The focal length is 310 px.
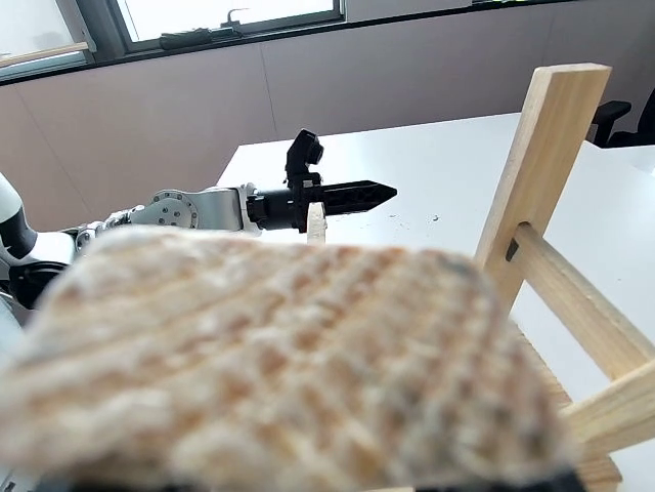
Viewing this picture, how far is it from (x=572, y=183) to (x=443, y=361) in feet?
1.978

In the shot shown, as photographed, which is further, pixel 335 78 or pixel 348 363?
pixel 335 78

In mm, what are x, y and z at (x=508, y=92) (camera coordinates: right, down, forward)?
(775, -700, 1272)

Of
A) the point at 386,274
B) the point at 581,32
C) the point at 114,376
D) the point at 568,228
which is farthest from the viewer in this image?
the point at 581,32

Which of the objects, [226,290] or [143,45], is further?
[143,45]

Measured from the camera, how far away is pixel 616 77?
3.994 ft

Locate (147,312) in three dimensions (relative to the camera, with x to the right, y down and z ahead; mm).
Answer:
(-41, 12, 75)

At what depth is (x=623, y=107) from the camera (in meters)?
1.022

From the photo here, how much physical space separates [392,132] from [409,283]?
2.714 ft

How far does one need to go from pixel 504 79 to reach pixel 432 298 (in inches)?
60.96

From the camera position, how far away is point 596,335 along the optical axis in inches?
6.14

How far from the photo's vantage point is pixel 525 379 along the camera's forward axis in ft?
0.216

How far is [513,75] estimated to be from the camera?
1237 mm

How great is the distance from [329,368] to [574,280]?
6.97 inches

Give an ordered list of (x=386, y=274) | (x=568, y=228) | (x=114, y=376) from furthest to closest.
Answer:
(x=568, y=228), (x=386, y=274), (x=114, y=376)

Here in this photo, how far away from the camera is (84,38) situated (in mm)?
1265

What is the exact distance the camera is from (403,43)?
1.194 m

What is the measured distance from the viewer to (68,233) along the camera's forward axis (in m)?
0.339

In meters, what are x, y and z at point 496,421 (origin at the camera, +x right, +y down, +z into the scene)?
(0.039, 0.034, 0.068)

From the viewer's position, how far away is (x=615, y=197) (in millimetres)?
468

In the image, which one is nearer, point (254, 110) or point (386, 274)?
point (386, 274)

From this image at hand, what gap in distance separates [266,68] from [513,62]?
3.182ft

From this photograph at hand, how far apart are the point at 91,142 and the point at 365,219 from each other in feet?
4.966
